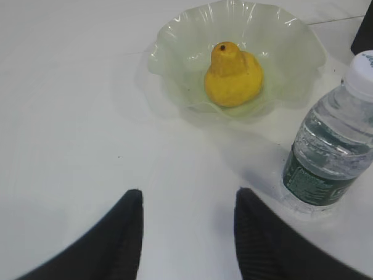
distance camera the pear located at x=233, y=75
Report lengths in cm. ~35.9 cm
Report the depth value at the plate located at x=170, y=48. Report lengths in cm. ~42.8 cm
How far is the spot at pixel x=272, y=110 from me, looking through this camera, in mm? ~400 mm
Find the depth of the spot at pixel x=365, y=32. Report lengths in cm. ~42.0 cm
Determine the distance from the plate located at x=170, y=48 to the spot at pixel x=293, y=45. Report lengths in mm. ~169 mm
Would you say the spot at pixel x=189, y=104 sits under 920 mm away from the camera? yes
